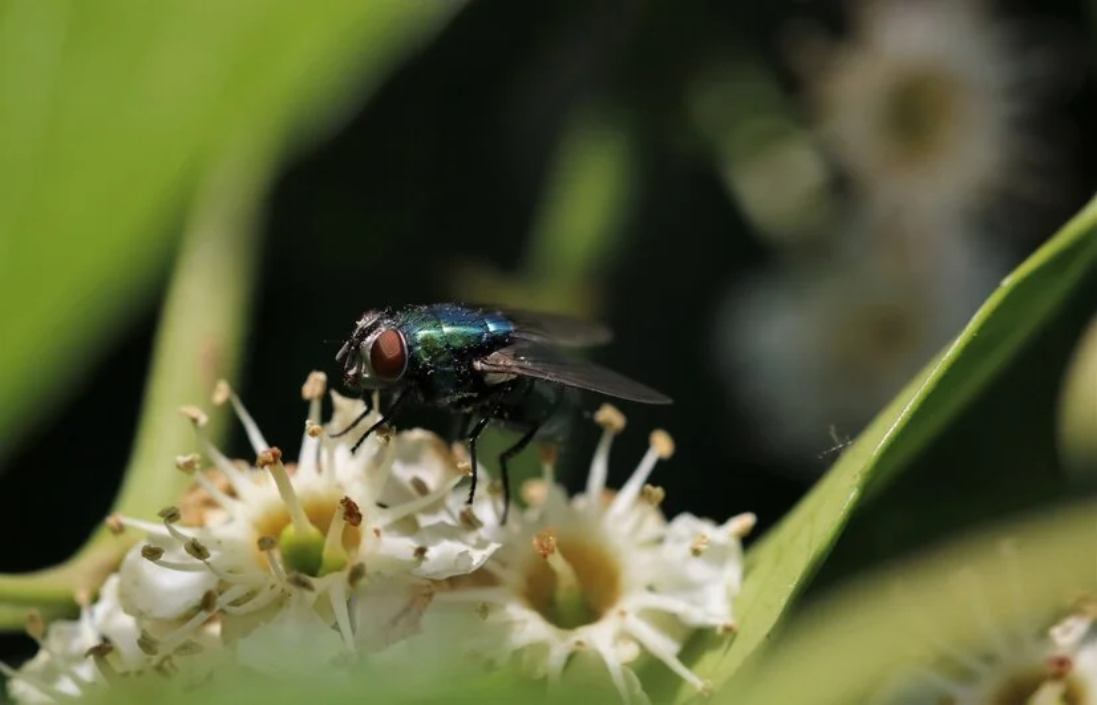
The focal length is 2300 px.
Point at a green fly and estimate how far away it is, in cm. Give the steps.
Location: (481, 371)
Endpoints: (337, 355), (670, 400)
Apparent size = √((670 − 337)² + (400 − 355)²) = 336 px
Real size ≈ 1.0 cm
Depth = focal length × real size ÷ apparent size = 2300 × 1.0 ÷ 336 = 6.8 cm
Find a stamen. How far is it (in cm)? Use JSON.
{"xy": [602, 454], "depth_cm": 6.7}
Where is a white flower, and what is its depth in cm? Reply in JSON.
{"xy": [302, 535], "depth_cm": 6.2}
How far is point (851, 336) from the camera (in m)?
0.097
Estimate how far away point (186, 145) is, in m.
0.069
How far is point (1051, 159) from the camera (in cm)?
9.6
